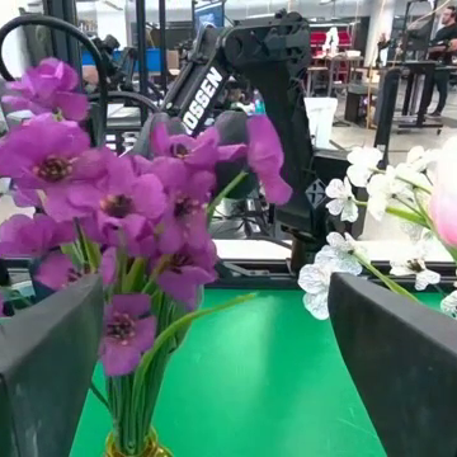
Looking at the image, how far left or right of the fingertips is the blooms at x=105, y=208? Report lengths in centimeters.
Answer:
left by 3.6
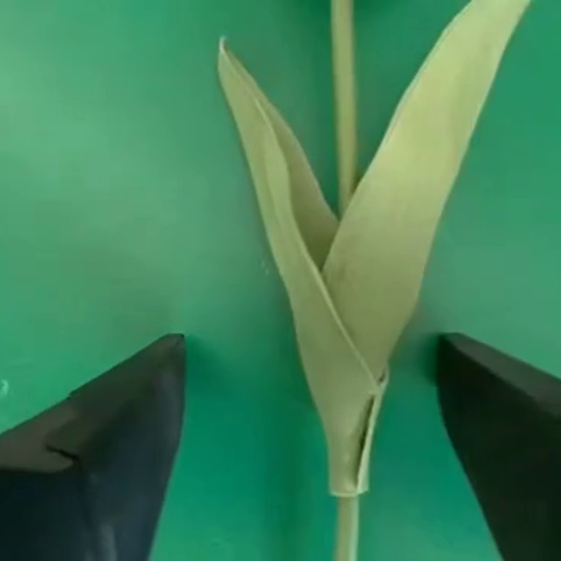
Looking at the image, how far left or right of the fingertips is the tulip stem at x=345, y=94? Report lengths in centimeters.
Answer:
right by 0.8
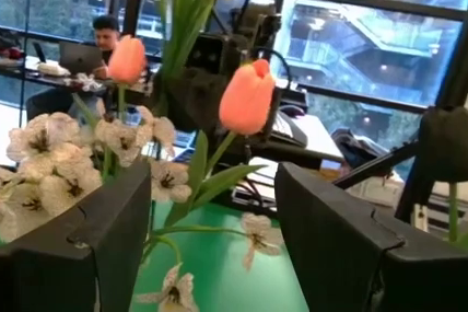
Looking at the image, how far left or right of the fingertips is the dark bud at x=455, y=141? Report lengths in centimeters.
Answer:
right by 14.7
